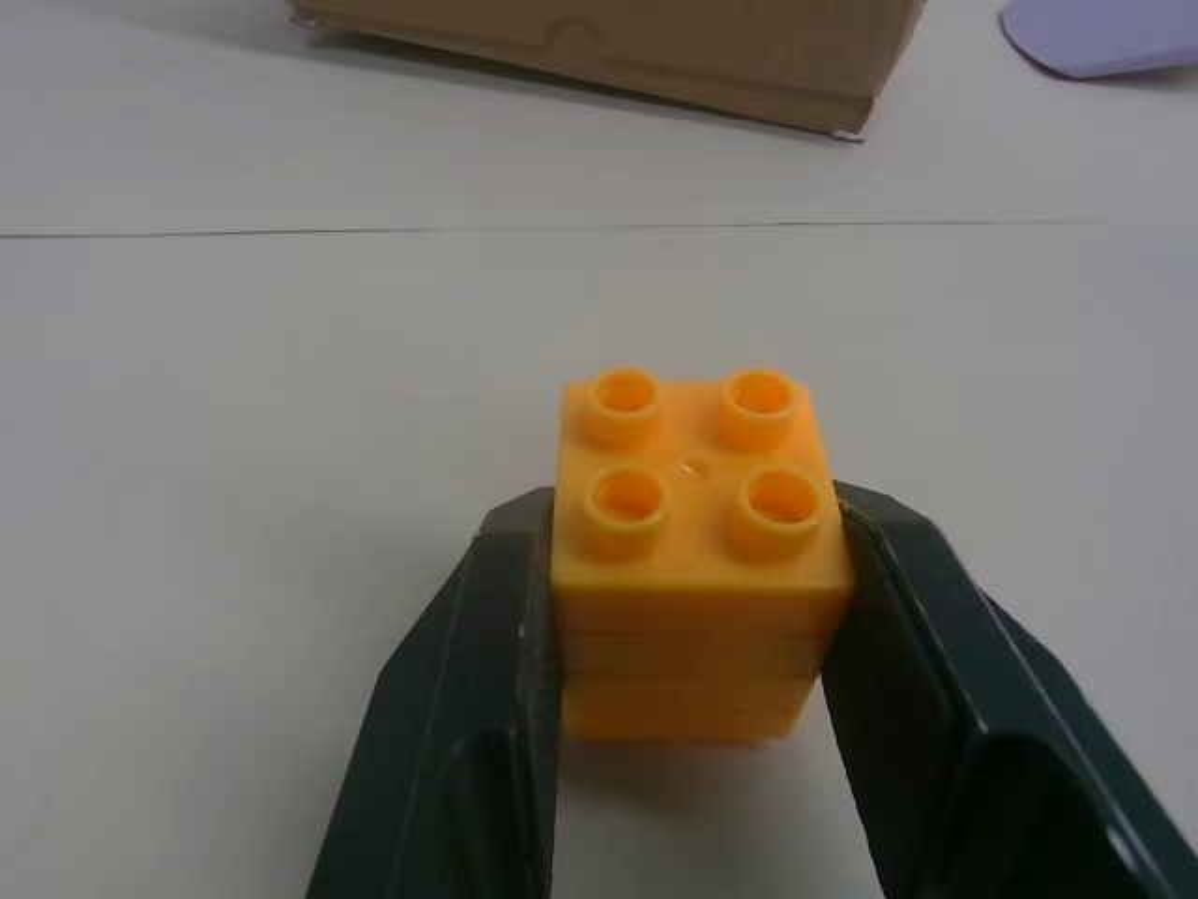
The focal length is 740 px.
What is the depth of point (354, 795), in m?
0.056
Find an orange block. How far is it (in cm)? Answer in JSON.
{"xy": [695, 564], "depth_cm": 7.4}
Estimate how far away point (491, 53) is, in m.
0.267
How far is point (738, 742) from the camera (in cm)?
8.9
